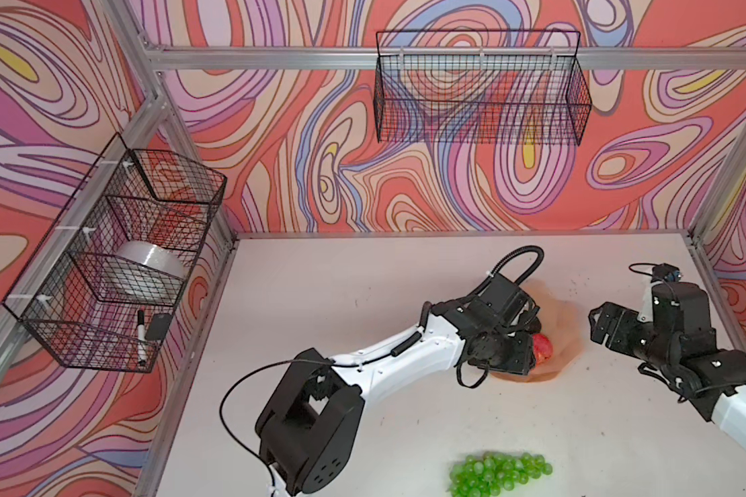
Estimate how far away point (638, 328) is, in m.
0.724
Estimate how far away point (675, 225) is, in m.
1.291
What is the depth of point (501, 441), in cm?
90.3
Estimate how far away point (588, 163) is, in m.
1.141
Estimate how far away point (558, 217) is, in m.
1.255
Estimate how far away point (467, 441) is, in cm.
90.7
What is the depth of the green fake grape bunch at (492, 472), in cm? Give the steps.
Real size ≈ 15.7 cm
Edges: (450, 492), (534, 452)
Size in pixels = √((534 − 450)² + (492 − 452)²) = 93 px
Focal length ≈ 490 px
Depth = focal length × real size ÷ size in pixels = 490 × 15.7 ÷ 93 = 82.7 cm
